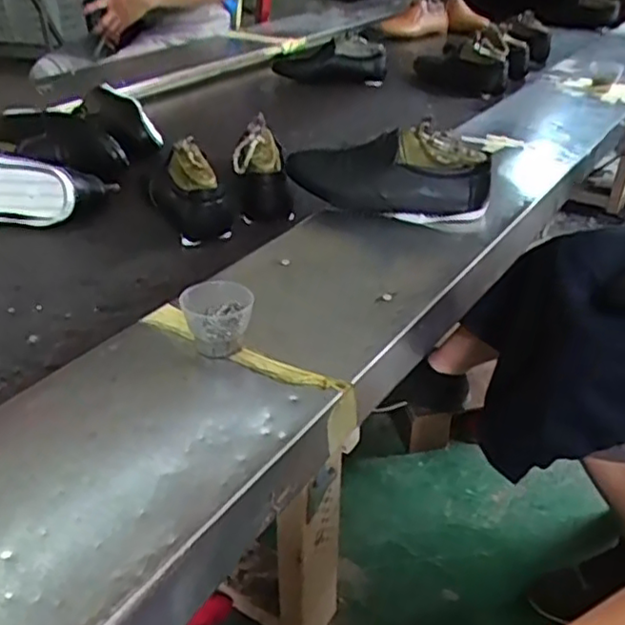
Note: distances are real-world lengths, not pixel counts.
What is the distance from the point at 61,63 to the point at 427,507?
148.3 cm

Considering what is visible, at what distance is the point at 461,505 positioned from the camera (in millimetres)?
1331

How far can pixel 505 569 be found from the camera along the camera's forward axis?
3.957ft

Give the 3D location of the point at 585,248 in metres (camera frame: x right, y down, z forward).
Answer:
(0.407, -0.096, 0.990)

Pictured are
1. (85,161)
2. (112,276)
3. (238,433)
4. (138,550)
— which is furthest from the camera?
(85,161)

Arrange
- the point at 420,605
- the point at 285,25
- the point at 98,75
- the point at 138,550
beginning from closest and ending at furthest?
1. the point at 138,550
2. the point at 420,605
3. the point at 98,75
4. the point at 285,25

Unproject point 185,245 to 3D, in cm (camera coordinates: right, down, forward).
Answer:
(-16.7, -8.8, 87.0)

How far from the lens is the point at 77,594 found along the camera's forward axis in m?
0.407

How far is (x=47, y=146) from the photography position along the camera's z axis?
1055mm

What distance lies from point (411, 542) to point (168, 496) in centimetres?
88.9

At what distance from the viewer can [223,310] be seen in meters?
0.613

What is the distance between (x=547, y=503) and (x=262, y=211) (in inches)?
34.12

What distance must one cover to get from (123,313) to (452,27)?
1.779 metres

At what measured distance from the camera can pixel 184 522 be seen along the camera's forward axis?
446mm

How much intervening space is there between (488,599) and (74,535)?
92.0cm

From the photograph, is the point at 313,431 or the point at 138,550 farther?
the point at 313,431

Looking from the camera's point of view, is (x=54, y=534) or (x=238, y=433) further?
(x=238, y=433)

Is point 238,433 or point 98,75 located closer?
point 238,433

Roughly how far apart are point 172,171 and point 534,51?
119.3cm

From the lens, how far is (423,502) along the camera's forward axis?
4.456ft

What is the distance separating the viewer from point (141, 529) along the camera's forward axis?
0.444 meters

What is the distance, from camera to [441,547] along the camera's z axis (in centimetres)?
123.2

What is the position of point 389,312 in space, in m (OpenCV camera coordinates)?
(0.078, 0.000, 0.678)
